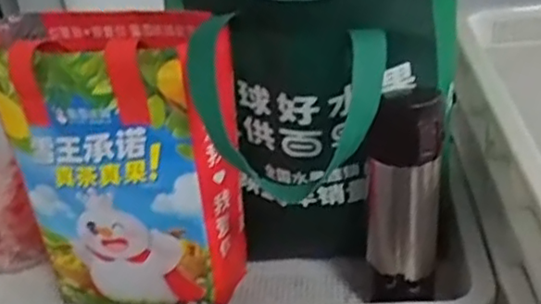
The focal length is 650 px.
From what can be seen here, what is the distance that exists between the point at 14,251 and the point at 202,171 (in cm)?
33.2

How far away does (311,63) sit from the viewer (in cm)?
52.3

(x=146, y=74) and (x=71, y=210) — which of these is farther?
(x=71, y=210)

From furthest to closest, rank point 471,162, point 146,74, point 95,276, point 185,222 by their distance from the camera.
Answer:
1. point 471,162
2. point 95,276
3. point 185,222
4. point 146,74

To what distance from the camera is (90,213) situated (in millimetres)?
580

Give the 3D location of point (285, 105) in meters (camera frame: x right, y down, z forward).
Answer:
(0.013, -0.039, 0.544)

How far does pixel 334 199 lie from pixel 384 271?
79mm

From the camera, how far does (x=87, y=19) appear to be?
1.921ft

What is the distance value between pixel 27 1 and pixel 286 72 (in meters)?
1.490

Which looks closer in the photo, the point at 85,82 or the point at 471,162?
the point at 85,82

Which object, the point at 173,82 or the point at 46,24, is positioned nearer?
the point at 173,82

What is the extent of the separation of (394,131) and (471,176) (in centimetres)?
29.2

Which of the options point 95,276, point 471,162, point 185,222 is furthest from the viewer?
point 471,162

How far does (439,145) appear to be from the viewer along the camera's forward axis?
52.5 centimetres

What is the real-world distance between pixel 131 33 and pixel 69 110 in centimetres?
10.0

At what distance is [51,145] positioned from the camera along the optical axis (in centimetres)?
54.8

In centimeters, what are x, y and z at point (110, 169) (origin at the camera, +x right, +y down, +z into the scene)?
(-13.5, 1.4, 54.5)

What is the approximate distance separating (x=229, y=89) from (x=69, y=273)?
25.9 cm

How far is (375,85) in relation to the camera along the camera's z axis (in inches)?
19.34

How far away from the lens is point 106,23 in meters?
0.581

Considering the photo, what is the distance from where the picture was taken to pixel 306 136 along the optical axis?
1.828ft

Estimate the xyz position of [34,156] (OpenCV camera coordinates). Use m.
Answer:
(-0.205, 0.004, 0.561)

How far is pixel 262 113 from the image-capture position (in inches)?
22.41
